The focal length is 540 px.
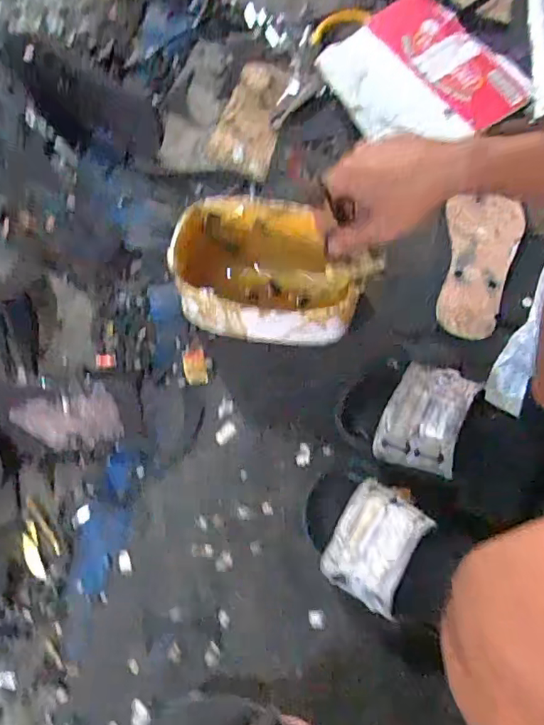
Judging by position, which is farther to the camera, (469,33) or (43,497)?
(469,33)

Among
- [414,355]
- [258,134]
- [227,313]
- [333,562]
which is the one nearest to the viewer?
[333,562]

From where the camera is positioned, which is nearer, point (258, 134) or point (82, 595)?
point (82, 595)

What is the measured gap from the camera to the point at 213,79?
750mm

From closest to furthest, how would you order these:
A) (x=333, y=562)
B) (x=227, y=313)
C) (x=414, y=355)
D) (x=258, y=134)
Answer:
(x=333, y=562)
(x=227, y=313)
(x=414, y=355)
(x=258, y=134)

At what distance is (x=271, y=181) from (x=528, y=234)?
1.035ft

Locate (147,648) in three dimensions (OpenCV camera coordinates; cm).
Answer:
(-12.8, 29.4, 51.0)

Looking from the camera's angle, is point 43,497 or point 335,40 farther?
point 335,40

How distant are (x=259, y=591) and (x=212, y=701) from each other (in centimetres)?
11.4

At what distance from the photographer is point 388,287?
64.0cm

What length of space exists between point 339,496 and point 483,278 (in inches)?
11.88

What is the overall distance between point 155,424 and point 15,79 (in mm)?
440

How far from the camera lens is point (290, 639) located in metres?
0.52

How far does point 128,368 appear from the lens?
626 mm

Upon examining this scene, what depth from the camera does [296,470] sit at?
579mm

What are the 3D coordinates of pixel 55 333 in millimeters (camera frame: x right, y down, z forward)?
(-250, -30, 626)

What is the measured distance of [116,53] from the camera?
2.339 ft

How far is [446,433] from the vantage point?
1.728ft

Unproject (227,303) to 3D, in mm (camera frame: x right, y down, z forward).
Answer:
(-44, -55, 545)

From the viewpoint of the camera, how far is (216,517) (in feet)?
1.83

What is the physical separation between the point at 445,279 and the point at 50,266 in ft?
1.52

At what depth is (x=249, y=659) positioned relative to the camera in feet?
1.66

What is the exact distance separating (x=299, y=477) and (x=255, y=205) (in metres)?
0.29
